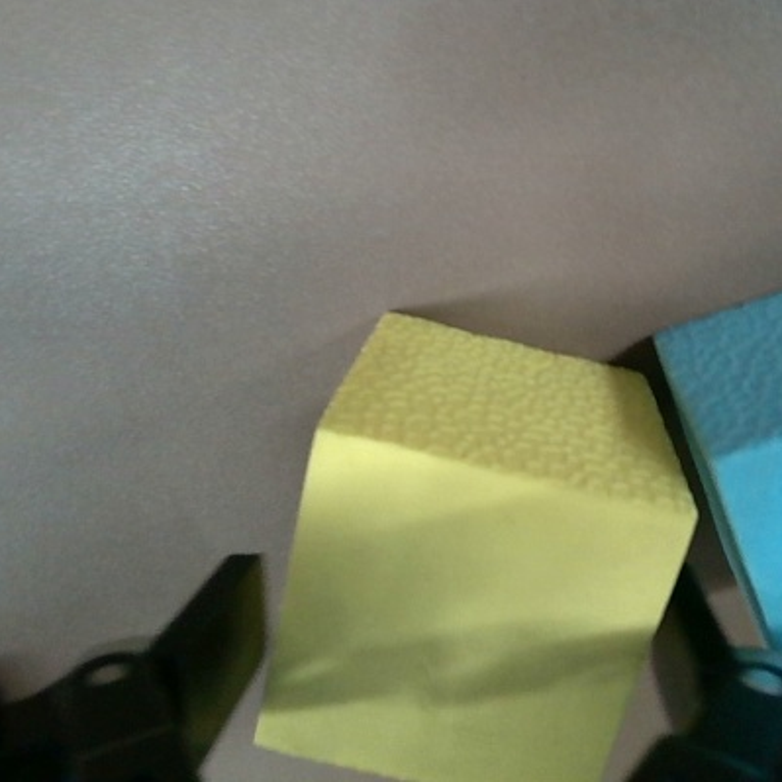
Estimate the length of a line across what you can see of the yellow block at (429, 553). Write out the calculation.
Real span: about 5.9 cm
Edges: (298, 523), (664, 609)
Span in pixels = sqrt((664 - 298)^2 + (609 - 523)^2) = 376 px
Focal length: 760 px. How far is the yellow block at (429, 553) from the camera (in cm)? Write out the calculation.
Depth = focal length * real span / span in pixels = 760 * 5.9 / 376 = 11.9 cm
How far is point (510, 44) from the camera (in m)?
0.149
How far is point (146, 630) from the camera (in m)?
0.196
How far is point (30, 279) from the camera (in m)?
0.167
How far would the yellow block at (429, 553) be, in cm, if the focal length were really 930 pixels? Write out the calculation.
Depth = focal length * real span / span in pixels = 930 * 5.9 / 376 = 14.6 cm
